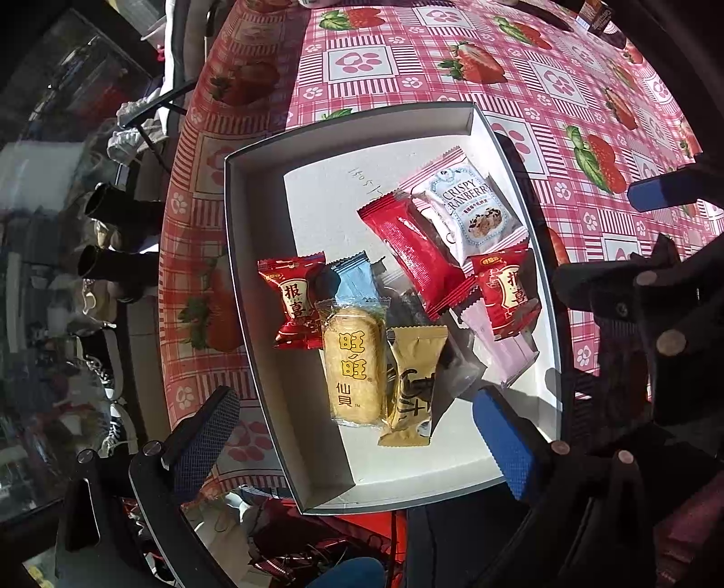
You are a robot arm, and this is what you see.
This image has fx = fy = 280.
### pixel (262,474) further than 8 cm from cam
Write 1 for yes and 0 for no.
1

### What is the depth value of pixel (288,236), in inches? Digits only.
7.8

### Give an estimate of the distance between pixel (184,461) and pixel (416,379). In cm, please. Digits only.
14.8

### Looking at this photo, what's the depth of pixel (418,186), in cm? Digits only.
17.5

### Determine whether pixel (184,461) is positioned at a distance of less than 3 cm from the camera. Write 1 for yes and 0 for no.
0

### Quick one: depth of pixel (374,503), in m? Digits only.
0.178

